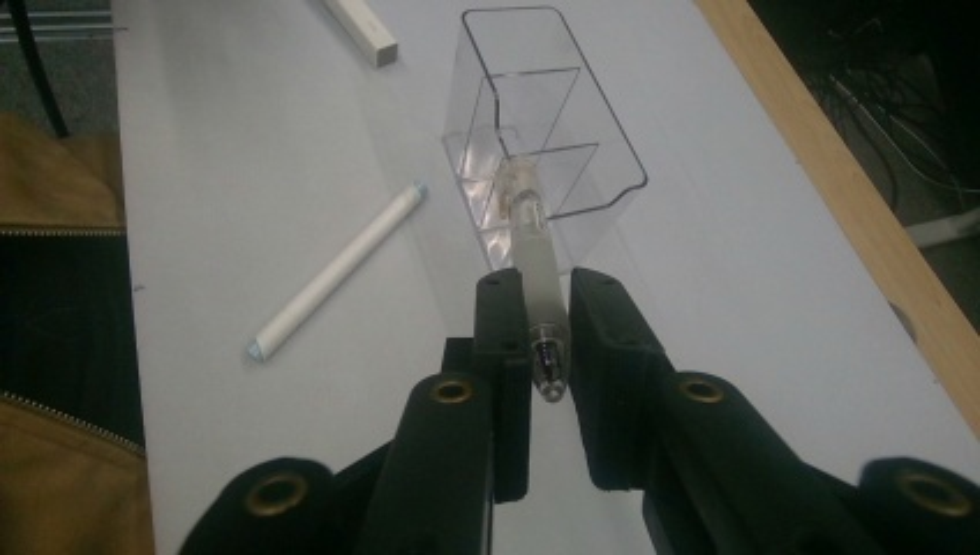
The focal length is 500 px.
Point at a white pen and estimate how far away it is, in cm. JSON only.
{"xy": [317, 290], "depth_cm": 28.6}
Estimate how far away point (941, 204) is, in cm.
149.7
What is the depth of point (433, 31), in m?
0.403
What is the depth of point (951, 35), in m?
1.527
